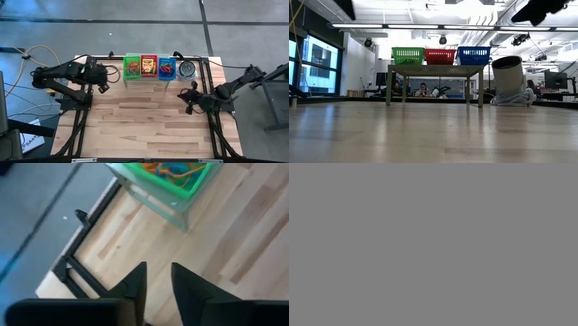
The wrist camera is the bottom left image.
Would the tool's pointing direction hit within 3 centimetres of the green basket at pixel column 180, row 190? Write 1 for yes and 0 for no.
0

